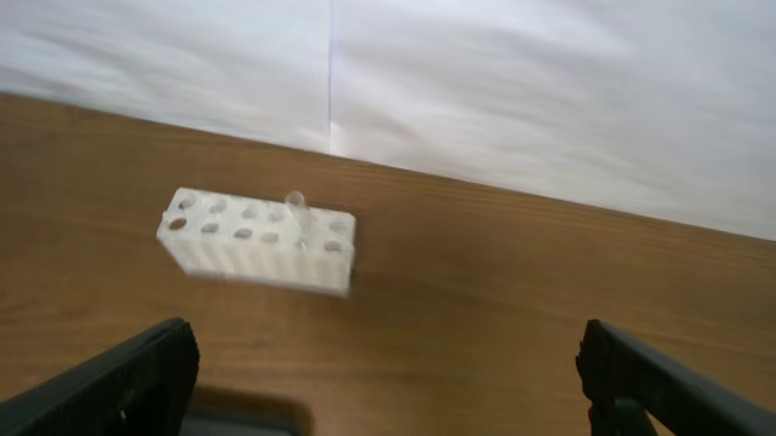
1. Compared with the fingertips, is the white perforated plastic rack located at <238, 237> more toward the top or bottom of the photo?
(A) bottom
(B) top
B
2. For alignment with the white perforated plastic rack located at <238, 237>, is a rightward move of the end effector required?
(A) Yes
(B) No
B
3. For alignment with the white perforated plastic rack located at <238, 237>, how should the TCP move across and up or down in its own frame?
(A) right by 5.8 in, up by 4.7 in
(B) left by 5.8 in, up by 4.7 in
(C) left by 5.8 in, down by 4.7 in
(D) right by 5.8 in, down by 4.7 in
C
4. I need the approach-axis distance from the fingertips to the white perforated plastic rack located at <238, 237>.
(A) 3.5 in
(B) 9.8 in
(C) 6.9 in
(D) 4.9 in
B
